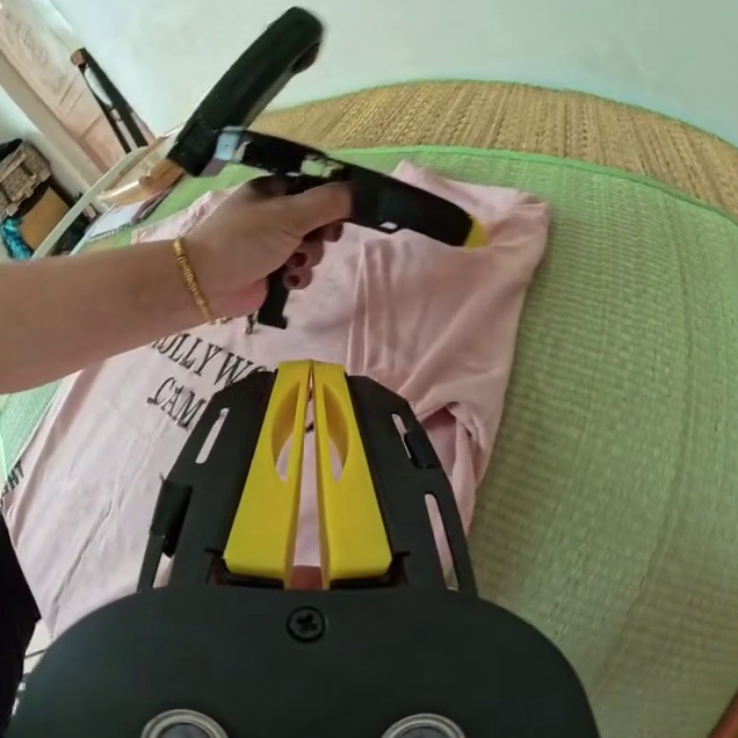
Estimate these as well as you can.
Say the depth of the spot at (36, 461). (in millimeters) 294 mm.
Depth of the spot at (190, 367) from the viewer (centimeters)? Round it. 31 cm.
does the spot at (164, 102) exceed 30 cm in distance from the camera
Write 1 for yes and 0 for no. 1
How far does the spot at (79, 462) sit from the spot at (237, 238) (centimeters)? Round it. 36 cm.
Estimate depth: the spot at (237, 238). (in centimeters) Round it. 17 cm.
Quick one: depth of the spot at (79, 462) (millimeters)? 285 mm.
